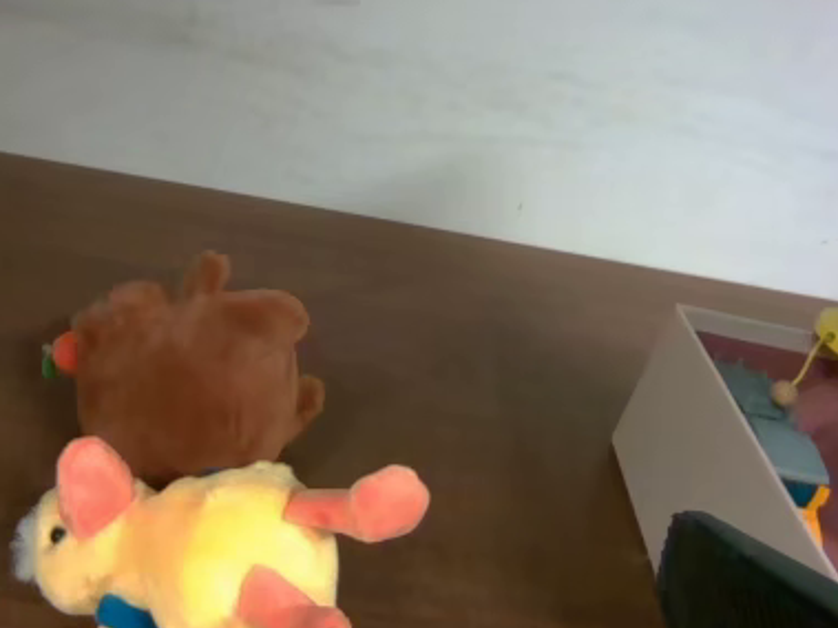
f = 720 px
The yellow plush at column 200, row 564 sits 13.8 centimeters from the gripper's fingertips.
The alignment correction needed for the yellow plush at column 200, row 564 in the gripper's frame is 3.8 centimeters to the left and 9.7 centimeters down.
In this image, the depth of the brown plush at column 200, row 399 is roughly 29.0 centimeters.
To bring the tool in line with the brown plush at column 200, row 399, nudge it left.
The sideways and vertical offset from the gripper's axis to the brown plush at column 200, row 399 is 5.1 centimeters to the left and 9.1 centimeters down.
